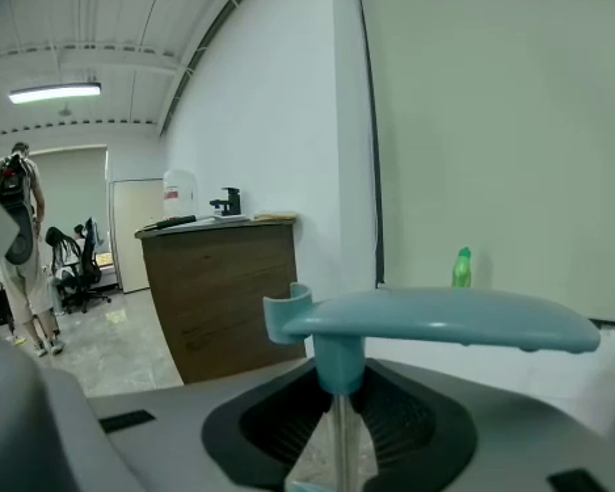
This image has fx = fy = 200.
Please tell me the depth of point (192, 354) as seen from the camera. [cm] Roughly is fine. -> 50 centimetres.
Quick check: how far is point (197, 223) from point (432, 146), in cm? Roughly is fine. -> 77 centimetres.
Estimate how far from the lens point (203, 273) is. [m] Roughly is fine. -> 0.54 metres.
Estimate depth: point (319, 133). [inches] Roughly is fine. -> 24 inches.
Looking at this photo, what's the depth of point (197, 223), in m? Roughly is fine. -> 0.55 metres.
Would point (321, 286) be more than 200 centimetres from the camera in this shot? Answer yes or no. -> No.
